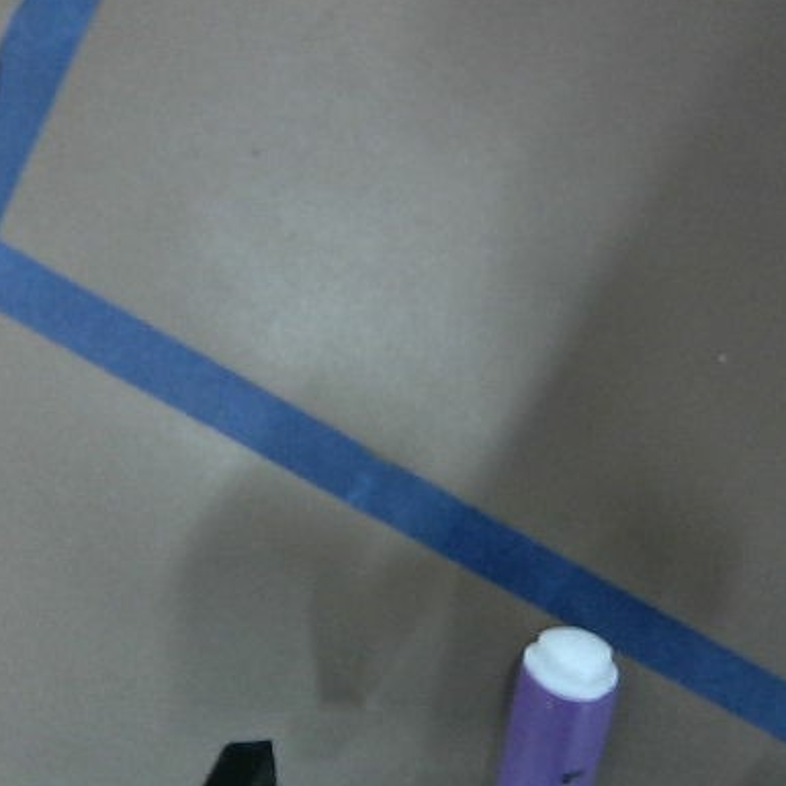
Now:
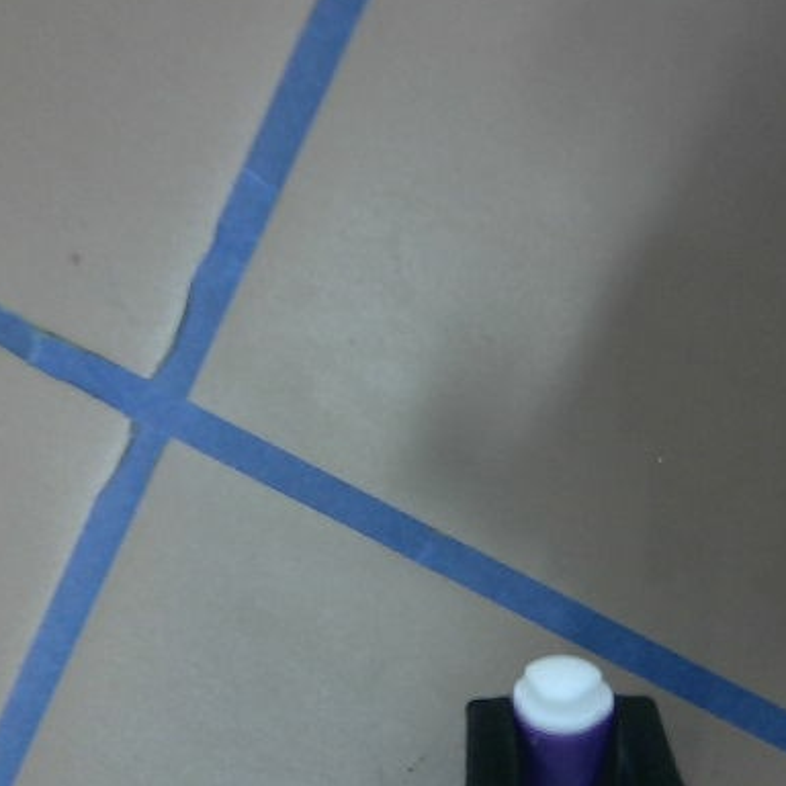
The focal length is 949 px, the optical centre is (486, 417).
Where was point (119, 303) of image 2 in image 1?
out of view
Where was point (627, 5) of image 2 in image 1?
out of view
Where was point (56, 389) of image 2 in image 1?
out of view
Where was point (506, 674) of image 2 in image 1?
[472, 671]
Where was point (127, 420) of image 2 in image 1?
out of view
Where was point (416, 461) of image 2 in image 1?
[349, 349]
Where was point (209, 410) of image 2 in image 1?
[29, 255]
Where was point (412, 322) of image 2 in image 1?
[349, 126]
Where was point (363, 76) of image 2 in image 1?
out of view
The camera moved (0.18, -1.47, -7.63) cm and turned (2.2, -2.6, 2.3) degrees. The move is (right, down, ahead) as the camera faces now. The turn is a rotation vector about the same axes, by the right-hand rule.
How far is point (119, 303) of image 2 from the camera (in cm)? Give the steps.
In image 1: out of view, so can't triangulate
Depth ≈ 22.0 cm
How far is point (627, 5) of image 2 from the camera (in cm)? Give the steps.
In image 1: out of view, so can't triangulate
Depth ≈ 19.9 cm
